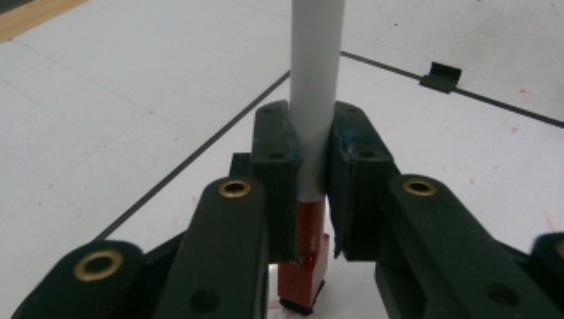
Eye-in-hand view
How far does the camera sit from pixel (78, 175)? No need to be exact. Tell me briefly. Close to 17 centimetres.
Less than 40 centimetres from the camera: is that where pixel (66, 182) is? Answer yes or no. yes
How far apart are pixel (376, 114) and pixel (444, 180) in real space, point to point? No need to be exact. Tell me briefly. 5 centimetres
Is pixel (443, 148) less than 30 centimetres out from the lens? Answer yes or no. yes
